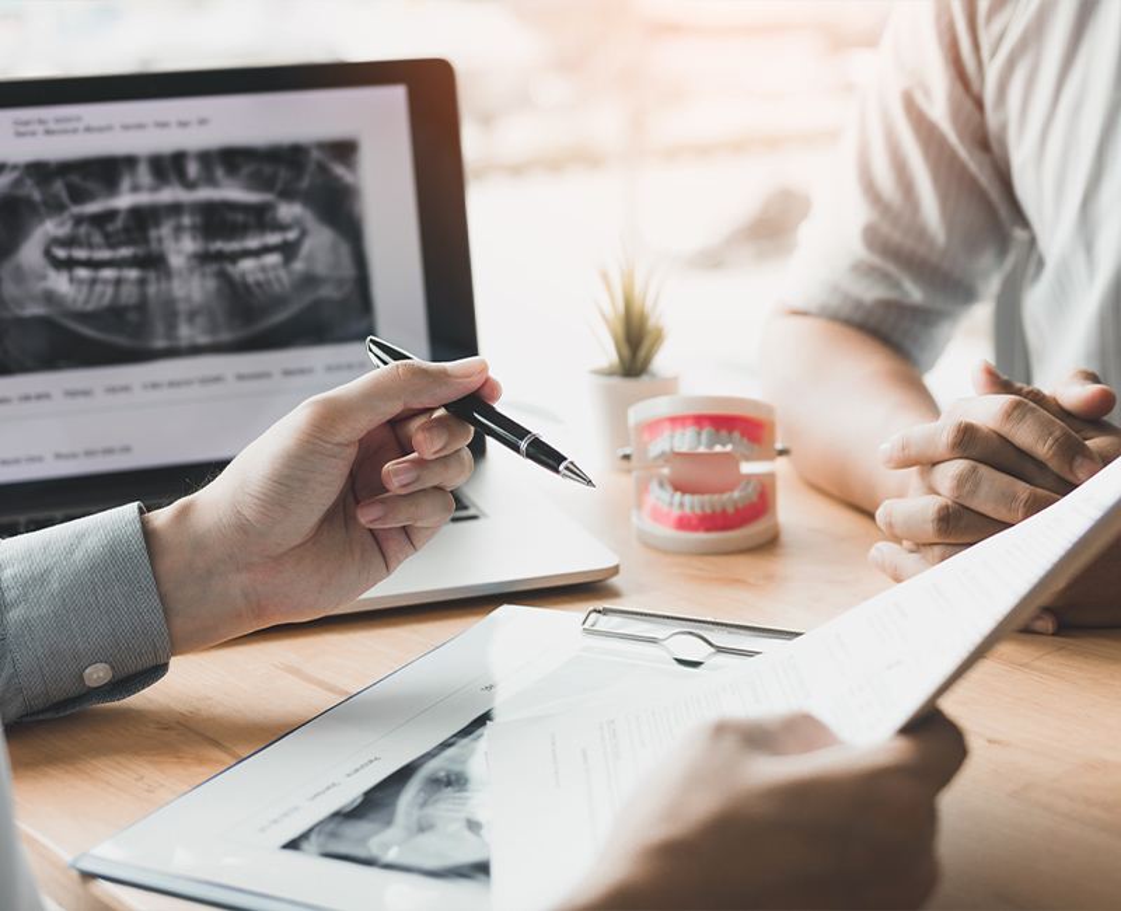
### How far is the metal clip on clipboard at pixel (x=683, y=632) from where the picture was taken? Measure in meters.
roughly 0.942 meters

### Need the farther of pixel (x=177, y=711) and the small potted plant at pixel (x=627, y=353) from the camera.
the small potted plant at pixel (x=627, y=353)

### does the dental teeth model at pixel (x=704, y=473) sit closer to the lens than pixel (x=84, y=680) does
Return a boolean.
false

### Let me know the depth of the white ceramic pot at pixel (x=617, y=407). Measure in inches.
roughly 49.1 inches

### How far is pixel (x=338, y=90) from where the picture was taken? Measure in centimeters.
roughly 119.8 centimeters

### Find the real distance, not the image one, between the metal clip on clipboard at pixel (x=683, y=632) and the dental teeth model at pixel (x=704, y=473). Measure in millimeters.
roughly 181 millimeters

